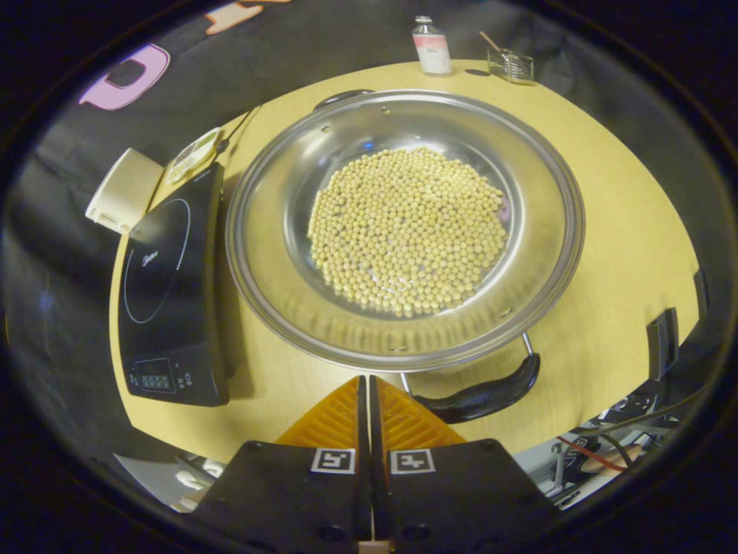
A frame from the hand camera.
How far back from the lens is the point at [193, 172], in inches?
14.4 inches

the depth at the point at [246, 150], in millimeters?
338 millimeters

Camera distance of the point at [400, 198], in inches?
8.8 inches

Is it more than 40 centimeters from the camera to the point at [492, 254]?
no

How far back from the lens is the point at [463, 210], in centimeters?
20.6 centimeters

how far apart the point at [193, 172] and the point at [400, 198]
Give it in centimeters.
44.5 centimeters

